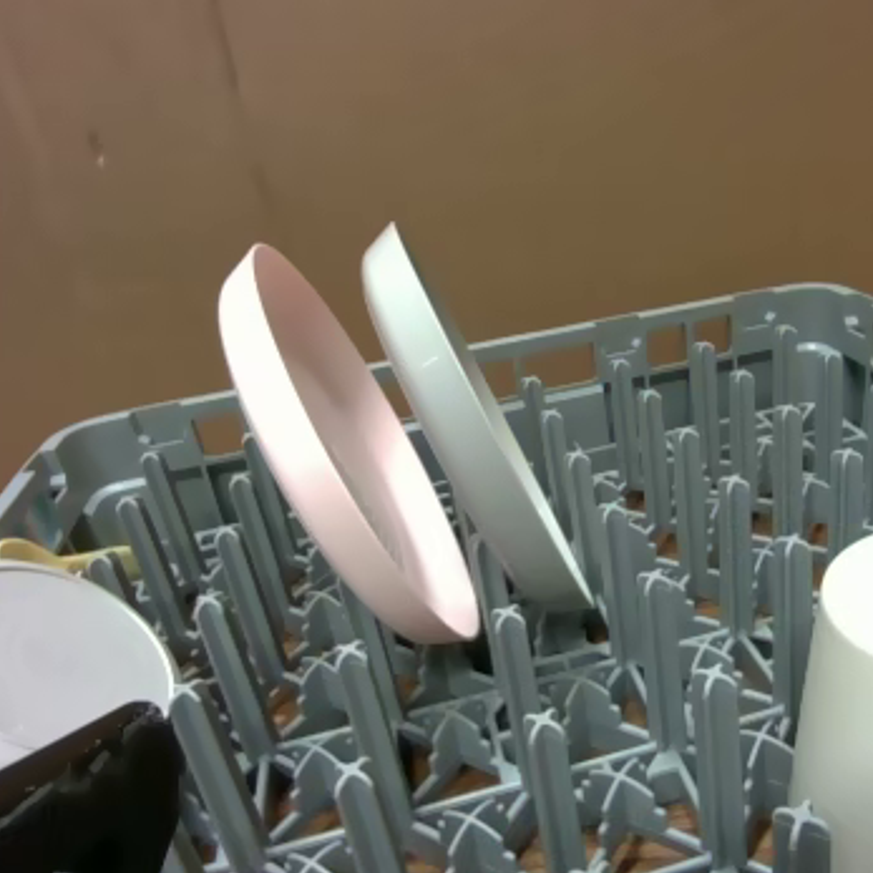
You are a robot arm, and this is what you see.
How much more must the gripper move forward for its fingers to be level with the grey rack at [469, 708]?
approximately 188 millimeters

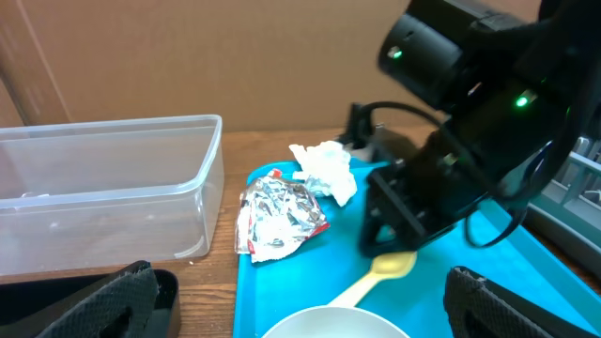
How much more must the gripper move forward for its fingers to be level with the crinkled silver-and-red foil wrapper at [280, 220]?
approximately 190 millimeters

